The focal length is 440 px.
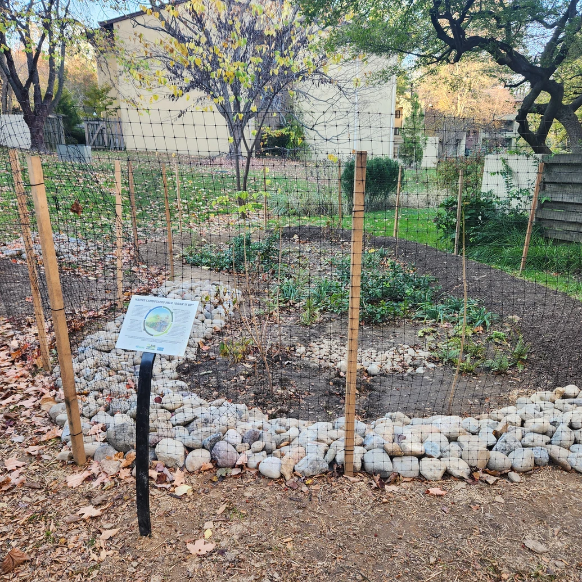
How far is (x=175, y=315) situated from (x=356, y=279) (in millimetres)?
1100

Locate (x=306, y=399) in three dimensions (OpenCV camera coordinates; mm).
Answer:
(143, 985, 4035)

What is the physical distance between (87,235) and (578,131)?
1038cm

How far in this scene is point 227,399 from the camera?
3.94 meters

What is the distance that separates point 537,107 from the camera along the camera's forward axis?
10.3 m

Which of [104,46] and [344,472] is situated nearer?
[344,472]

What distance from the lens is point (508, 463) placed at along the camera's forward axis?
2986 millimetres

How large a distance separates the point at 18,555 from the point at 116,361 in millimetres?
2201

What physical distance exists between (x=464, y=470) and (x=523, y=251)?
586 centimetres

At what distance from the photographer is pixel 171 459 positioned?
2965 mm

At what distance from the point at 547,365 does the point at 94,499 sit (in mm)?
4142

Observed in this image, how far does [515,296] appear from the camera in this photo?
6.14 metres

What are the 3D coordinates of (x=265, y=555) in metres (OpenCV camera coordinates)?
(-0.13, 1.39, 2.34)

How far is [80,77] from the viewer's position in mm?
27516

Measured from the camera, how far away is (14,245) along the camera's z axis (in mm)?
7945

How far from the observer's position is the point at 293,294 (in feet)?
21.1

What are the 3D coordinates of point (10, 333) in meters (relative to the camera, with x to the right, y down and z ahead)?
(-3.20, 0.48, 5.07)

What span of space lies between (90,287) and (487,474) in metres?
5.61

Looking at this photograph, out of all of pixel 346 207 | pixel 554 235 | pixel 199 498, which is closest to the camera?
pixel 199 498

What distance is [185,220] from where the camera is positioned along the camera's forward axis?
1109 centimetres

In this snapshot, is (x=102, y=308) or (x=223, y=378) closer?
(x=223, y=378)

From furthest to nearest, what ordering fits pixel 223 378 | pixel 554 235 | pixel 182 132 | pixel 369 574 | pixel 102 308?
pixel 182 132, pixel 554 235, pixel 102 308, pixel 223 378, pixel 369 574

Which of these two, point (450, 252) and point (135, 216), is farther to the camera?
point (450, 252)
